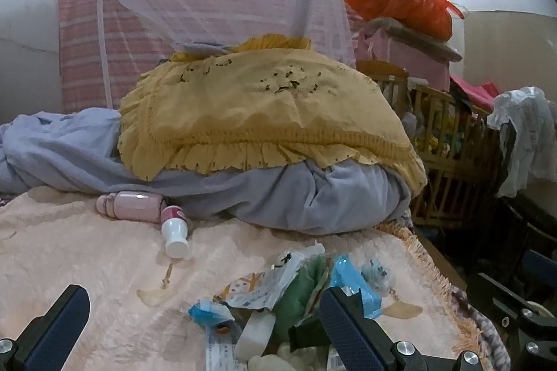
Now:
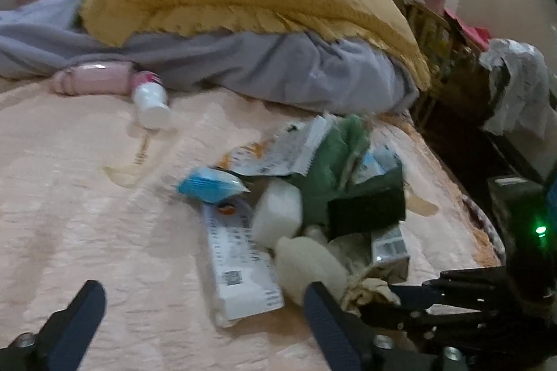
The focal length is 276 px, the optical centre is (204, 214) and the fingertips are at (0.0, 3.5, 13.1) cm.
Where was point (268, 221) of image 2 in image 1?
[244, 344]
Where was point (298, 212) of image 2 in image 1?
[267, 338]
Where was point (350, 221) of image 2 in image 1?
[305, 341]
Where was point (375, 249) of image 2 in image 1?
[329, 360]
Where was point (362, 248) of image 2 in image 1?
[324, 358]
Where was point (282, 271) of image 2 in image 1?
out of view
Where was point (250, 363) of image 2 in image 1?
out of view
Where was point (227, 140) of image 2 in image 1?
[234, 270]
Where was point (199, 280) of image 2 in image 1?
out of view
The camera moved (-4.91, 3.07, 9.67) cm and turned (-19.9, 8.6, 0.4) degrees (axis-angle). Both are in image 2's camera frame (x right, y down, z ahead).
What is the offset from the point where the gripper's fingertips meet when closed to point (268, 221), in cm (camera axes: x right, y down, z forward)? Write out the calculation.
Match in image 1: (244, 344)
Lens distortion: large, but it has little effect on this depth
Corrected for the turn = (244, 344) rotated by (19.9, -8.6, -0.4) degrees = (201, 239)
Parallax in x = 201 - 268 = -67 px
Pixels from centre = 201 - 204 = -3 px
Depth = (focal length * move right - pixels from centre * move ahead) / parallax = (276 * (-4.91) - (-3) * 9.67) / (-67) = (-1355.16 - (-29.01)) / (-67) = -1326.15 / (-67) = 19.8 cm
Right of the camera = (x - centre x) * depth / focal length = (268 - 204) * 19.8 / 276 = 4.6 cm
Down from the camera = (y - centre y) * depth / focal length = (221 - 214) * 19.8 / 276 = 0.5 cm
Offset = (right, down, depth) - fingertips = (4.6, 0.5, 19.8) - (0.0, 3.5, 13.1) = (4.6, -3.0, 6.7) cm
Is that point where the fingertips would close? no
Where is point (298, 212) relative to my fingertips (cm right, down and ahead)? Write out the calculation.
Match in image 1: (267, 338)
Lens distortion: large, but it has little effect on this depth
Corrected for the turn = (267, 338) rotated by (19.9, -8.6, -0.4) degrees = (221, 233)
Parallax in x = 221 - 298 = -77 px
Pixels from centre = 221 - 204 = 17 px
Depth = (focal length * move right - pixels from centre * move ahead) / parallax = (276 * (-4.91) - 17 * 9.67) / (-77) = (-1355.16 - 164.39) / (-77) = -1519.55 / (-77) = 19.7 cm
Right of the camera ~ 7.0 cm
Down from the camera ~ -0.1 cm
Offset = (right, down, depth) - fingertips = (7.0, -0.1, 19.7) - (0.0, 3.5, 13.1) = (7.0, -3.6, 6.6) cm
Is that point where the fingertips would close? no
